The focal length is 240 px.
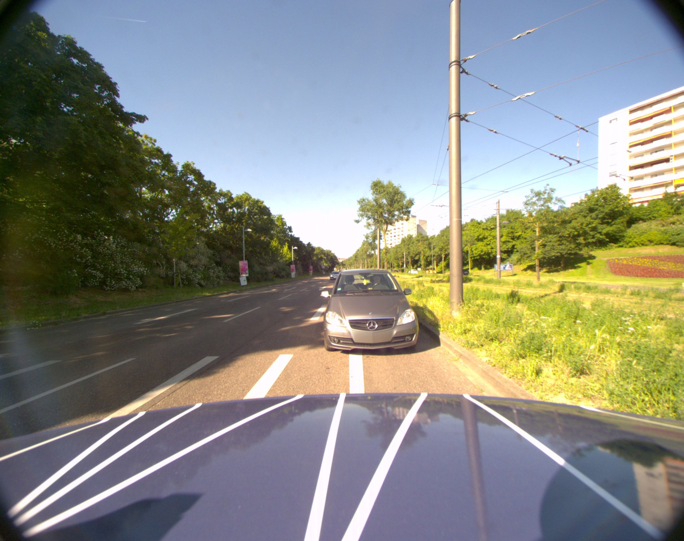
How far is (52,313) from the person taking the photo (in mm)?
10101

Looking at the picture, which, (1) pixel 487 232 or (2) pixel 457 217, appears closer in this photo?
(2) pixel 457 217

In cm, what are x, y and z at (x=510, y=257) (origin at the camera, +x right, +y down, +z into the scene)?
(3275, -309, 4708)

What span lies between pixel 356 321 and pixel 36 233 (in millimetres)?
17538

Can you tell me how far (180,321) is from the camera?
8960mm

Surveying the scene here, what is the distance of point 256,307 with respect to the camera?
11.8m

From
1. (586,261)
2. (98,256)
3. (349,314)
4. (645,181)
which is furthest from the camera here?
(645,181)

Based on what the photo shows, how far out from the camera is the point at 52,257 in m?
12.3

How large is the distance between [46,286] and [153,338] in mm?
11099

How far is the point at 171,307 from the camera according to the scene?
12953mm

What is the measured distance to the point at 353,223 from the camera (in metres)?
20.8

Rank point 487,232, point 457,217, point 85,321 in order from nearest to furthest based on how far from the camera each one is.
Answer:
point 457,217
point 85,321
point 487,232

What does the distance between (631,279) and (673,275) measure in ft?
10.3

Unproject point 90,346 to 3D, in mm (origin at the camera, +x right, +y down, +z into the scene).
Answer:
(-6393, 1850, 6065)

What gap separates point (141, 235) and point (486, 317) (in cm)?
2270

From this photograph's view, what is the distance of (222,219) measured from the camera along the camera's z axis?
2630cm

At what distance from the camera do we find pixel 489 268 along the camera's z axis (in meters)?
49.9

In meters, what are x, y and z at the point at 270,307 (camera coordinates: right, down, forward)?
(-3.53, 1.65, 11.55)

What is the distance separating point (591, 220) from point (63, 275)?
5604 centimetres

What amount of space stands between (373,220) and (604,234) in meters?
38.7

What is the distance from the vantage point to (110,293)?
46.9ft

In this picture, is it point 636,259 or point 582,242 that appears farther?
point 582,242

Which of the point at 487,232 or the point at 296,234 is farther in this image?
the point at 296,234
